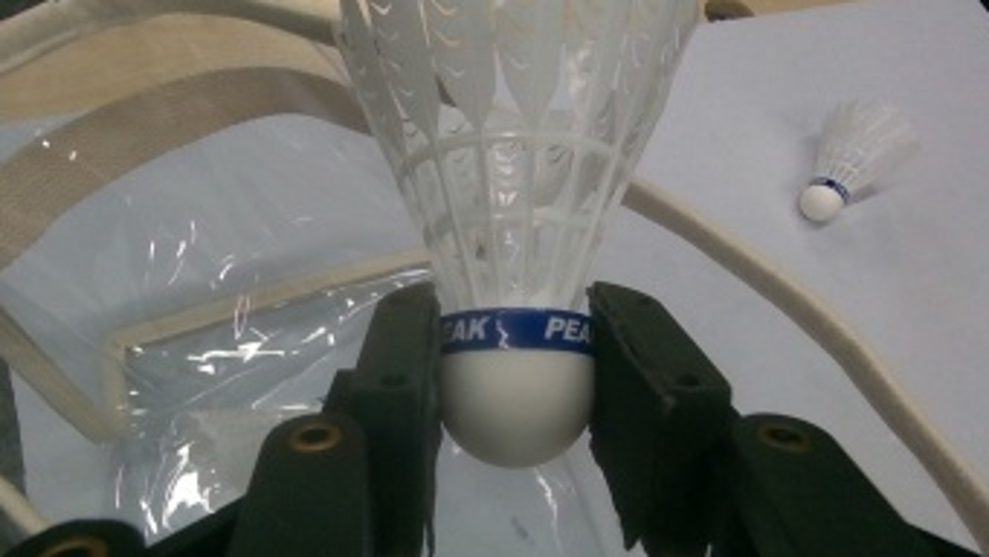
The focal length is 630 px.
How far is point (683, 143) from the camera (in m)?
0.438
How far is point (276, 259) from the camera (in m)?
0.345
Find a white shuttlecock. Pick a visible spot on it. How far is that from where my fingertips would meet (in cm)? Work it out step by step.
Where the fingertips would meet: at (506, 341), depth ≈ 11.4 cm
White shuttlecock: at (868, 140), depth ≈ 41.5 cm
Ahead = object depth - fingertip depth = 41.5 - 11.4 = 30.1 cm
Right of the fingertips ≈ 26.6 cm
Down from the fingertips ≈ -11.3 cm
Total distance = √(ahead² + right² + down²) = √(30.1² + 26.6² + (-11.3)²) = 41.7 cm
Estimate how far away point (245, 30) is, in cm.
21.7
